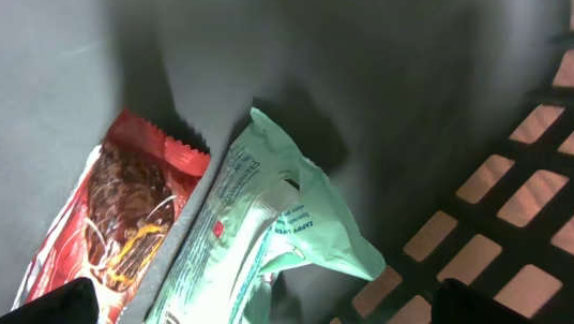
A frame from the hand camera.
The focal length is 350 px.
How far left or right of the fingertips is the red bag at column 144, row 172? Answer in a sentence.

It's 1.8 in left.

my fingertips and the green packet: how far apart? Tell me briefly.

Approximately 1.2 in.

What's the remaining forward stroke to the red bag? Tell me briefly.

1.9 in more.

As viewed from the wrist camera, by how much is the red bag above or below the gripper's line? Answer in a sentence.

Move 0.6 in up.

